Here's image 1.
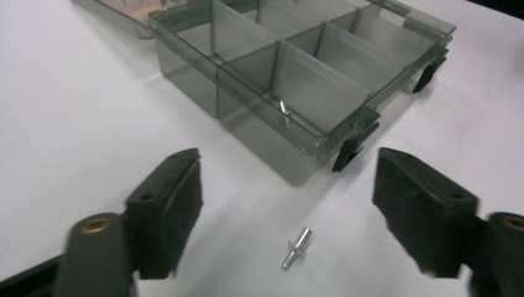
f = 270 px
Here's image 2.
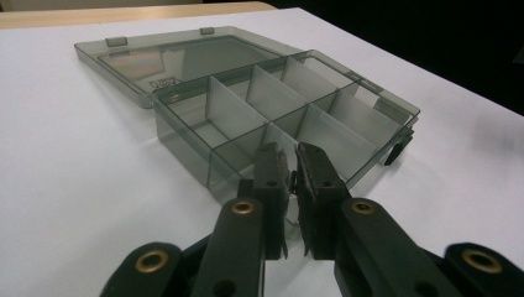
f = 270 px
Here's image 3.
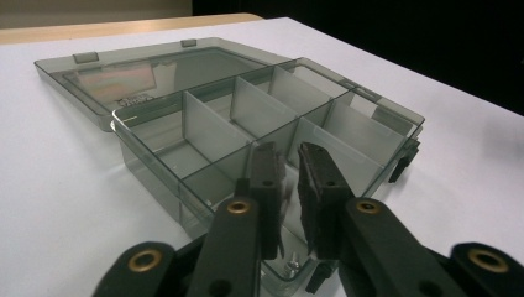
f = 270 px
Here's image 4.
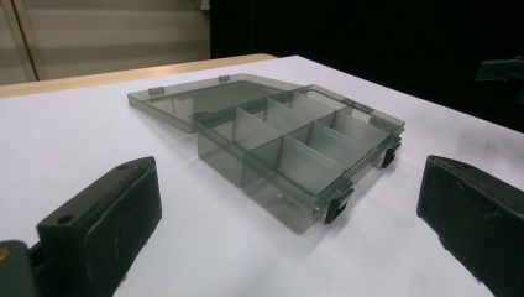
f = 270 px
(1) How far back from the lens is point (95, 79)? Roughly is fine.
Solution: roughly 43cm
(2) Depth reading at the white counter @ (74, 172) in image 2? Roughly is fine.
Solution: roughly 16cm
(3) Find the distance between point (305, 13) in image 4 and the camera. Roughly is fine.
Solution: roughly 103cm
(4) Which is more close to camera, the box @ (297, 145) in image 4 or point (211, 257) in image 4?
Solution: point (211, 257) in image 4
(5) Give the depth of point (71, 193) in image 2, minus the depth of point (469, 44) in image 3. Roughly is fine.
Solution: -47cm
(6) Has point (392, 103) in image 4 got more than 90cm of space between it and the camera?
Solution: nope
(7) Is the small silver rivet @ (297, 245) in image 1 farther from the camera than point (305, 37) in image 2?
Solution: nope
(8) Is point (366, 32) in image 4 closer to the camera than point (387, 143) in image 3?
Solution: nope
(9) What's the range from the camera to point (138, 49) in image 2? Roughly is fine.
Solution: roughly 29cm
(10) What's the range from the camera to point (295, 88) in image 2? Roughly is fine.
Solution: roughly 26cm
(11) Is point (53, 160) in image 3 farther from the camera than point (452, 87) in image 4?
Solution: nope
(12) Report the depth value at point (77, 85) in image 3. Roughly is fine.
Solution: roughly 22cm
